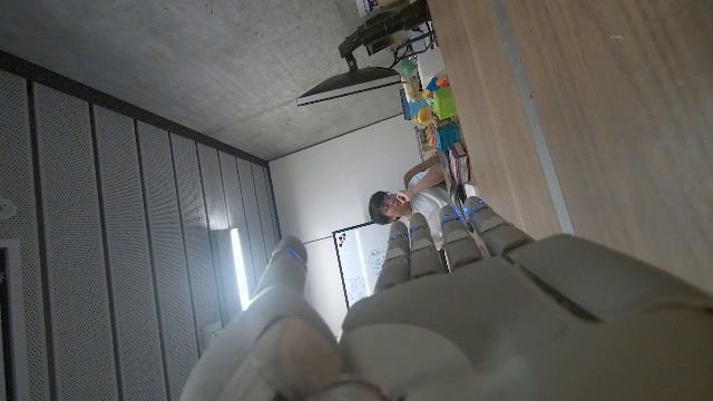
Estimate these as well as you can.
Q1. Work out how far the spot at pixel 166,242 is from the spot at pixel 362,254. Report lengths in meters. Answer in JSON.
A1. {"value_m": 1.31}

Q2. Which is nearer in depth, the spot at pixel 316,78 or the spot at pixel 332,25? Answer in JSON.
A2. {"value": "spot at pixel 332,25"}

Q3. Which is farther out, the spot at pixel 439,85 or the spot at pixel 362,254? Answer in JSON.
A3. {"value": "spot at pixel 362,254"}

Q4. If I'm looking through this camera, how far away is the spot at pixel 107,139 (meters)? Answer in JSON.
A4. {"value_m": 1.28}

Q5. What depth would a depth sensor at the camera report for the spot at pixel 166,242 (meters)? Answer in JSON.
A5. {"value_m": 1.45}

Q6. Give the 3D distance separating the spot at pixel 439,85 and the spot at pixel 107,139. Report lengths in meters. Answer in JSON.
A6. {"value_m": 1.63}

